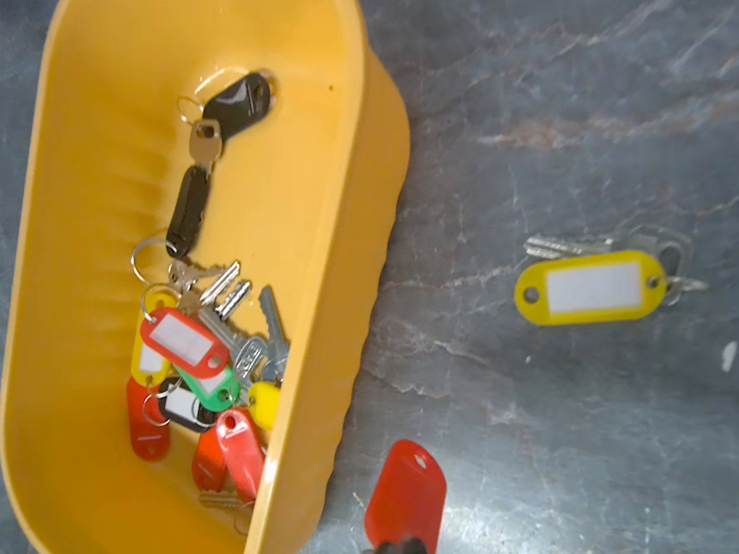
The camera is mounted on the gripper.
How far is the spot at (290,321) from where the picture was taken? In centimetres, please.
20.7cm

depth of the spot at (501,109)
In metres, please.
0.165m

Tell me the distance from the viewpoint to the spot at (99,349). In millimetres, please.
238mm

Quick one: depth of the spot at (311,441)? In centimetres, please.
15.0cm

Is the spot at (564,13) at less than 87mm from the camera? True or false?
false

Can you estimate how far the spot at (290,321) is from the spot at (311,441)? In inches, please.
2.7in

